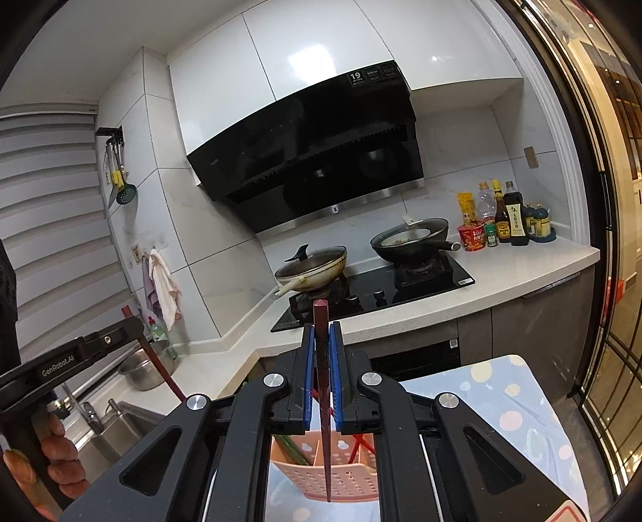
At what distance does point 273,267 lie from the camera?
1.391 m

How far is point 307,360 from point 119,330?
0.151m

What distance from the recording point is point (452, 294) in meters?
0.695

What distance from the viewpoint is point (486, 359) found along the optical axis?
2.202ft

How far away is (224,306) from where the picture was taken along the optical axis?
3.106 ft

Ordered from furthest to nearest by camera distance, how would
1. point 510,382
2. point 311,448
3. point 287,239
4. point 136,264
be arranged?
1. point 287,239
2. point 136,264
3. point 510,382
4. point 311,448

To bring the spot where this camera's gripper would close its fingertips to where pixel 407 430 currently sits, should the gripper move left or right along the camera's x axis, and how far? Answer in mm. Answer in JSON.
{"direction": "right", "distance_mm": 21}

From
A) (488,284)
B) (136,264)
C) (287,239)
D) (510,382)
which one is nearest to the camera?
(510,382)

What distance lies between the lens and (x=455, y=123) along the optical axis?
0.950 m

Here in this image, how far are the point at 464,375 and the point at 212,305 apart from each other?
33.67 inches

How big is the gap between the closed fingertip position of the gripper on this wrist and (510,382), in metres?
0.490

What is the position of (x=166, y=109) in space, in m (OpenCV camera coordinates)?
(-0.701, -0.721, 0.775)

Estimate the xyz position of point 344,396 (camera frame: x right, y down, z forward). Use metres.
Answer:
(0.007, 0.039, 0.070)

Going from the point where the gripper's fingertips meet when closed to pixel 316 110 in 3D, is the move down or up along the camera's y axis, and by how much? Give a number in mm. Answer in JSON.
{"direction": "up", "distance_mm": 589}

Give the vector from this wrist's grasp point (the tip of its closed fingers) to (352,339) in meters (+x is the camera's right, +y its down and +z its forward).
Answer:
(0.088, 0.174, 0.602)

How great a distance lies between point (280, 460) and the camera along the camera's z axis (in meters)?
0.284

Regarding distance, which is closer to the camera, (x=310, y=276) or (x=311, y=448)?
(x=311, y=448)

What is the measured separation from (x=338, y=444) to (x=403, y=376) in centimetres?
52.5

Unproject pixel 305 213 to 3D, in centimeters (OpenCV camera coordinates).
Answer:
(-8.4, -27.3, 117.8)

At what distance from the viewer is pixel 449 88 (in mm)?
641

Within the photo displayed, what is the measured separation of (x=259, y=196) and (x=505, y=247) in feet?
3.701

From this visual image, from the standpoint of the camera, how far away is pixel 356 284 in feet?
3.598

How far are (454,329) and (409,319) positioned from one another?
15.4 cm

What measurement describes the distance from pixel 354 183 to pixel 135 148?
98.6 centimetres

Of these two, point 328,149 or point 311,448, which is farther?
point 328,149

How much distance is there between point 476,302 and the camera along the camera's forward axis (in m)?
0.614

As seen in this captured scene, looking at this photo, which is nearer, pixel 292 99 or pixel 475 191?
pixel 292 99
